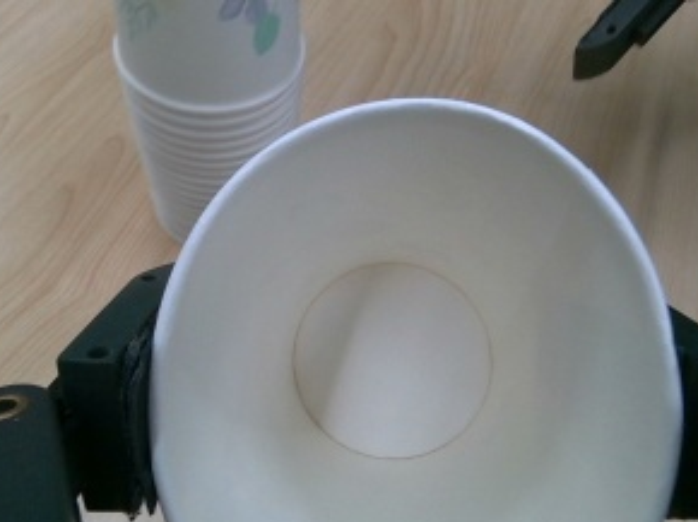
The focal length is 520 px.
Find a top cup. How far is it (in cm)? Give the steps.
Pixel: (208, 51)
Opposite edges: (119, 52), (299, 52)
Size in the image = 299 - 119 = 180 px
True size ≈ 6.3 cm
Distance from the camera = focal length × true size / size in the image = 520 × 6.3 / 180 = 18.2 cm
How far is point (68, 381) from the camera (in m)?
0.064
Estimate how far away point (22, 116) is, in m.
0.294
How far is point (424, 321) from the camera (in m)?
0.103
